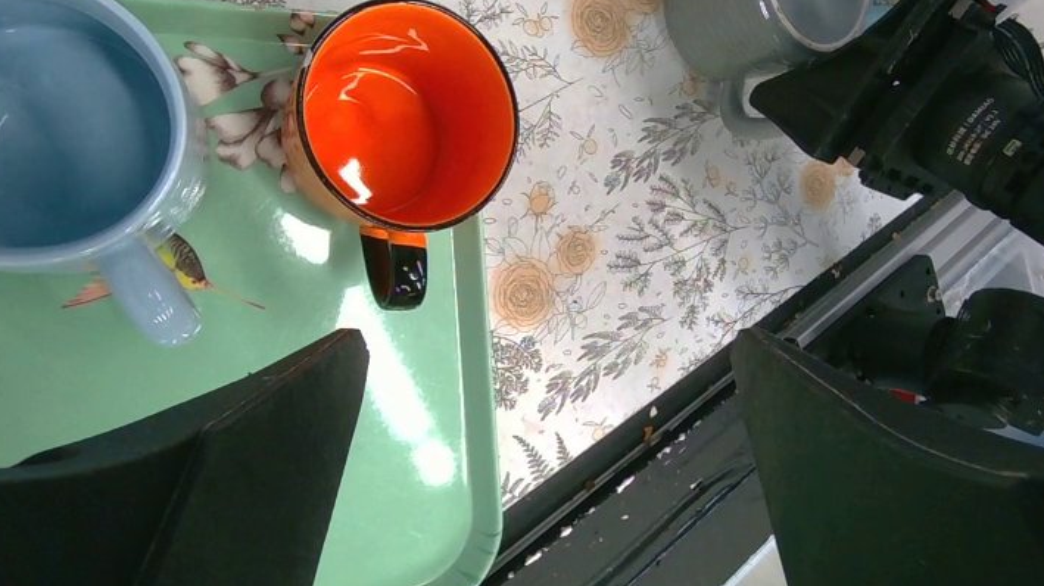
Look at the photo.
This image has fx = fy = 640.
Q1. How long would the handle at pixel (153, 299) be if I held it up to a ruler, in cm? Just the number.
A1. 3.7

Q2. Depth comparison between the handle at pixel (153, 299) and the light blue mug at pixel (66, 147): which is farther?
A2. light blue mug

Q3. Along the viewing direction, how far away is the orange mug at pixel (401, 125), in cm? Just the number.
A3. 32.0

